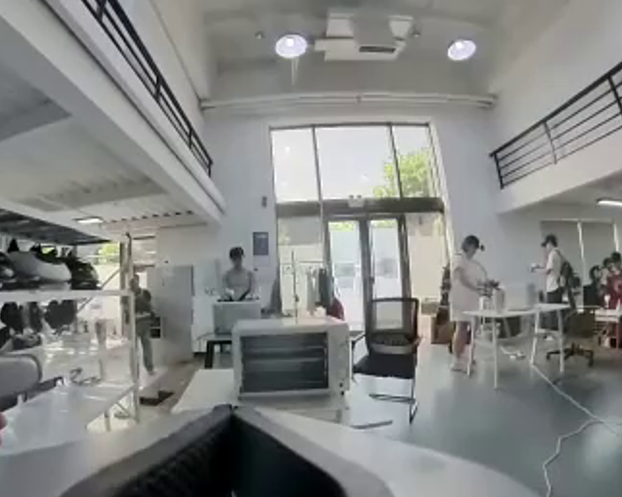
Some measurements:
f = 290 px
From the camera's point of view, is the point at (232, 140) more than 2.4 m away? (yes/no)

Yes

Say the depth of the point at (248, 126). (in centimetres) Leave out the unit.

605.9

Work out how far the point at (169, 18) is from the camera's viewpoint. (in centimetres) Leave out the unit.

348.6

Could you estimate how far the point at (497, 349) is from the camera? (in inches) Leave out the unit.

118.2

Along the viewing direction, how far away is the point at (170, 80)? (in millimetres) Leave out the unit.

4038

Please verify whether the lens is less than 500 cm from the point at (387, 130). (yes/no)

No

